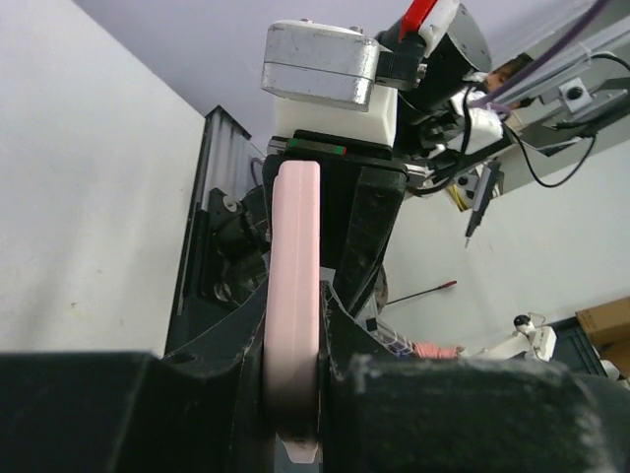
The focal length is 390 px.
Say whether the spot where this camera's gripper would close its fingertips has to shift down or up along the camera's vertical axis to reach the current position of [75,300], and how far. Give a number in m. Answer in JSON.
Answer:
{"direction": "down", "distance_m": 0.039}

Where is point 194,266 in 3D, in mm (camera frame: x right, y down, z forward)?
(-156, 34, 510)

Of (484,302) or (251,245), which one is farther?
(484,302)

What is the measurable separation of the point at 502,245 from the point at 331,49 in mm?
2525

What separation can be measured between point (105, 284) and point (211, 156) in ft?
1.049

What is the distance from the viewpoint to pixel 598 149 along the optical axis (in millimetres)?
2330

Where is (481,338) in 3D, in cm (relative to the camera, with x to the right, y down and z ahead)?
(95.6, 55.2, 217.9)

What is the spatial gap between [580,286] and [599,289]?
0.276 feet

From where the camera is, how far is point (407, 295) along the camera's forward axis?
8.472 feet

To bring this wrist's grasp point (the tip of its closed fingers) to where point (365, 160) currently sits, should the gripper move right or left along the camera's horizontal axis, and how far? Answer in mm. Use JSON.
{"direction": "right", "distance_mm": 29}

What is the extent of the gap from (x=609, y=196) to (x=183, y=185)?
245.2cm

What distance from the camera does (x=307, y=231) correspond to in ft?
0.333

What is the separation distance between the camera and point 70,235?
0.388m

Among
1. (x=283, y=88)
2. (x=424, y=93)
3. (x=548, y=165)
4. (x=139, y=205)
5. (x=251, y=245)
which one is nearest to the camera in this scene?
(x=283, y=88)

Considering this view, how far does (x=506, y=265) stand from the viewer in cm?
229.6

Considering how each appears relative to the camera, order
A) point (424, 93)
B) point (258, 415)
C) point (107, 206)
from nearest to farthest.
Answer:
point (258, 415), point (424, 93), point (107, 206)

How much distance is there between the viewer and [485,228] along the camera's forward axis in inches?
98.56

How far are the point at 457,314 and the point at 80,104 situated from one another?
227.6 centimetres

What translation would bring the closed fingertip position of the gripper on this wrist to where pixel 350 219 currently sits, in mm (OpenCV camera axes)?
(23, -27, 36)

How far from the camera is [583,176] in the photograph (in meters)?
2.297

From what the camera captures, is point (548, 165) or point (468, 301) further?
point (548, 165)

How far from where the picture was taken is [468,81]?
0.680 feet

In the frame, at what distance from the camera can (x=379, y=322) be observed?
0.923 m

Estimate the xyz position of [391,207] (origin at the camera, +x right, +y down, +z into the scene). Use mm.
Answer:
(36, -15, 177)

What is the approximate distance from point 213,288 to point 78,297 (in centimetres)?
17.3

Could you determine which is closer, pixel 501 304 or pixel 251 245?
pixel 251 245

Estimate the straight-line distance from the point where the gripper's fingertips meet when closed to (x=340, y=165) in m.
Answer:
0.064
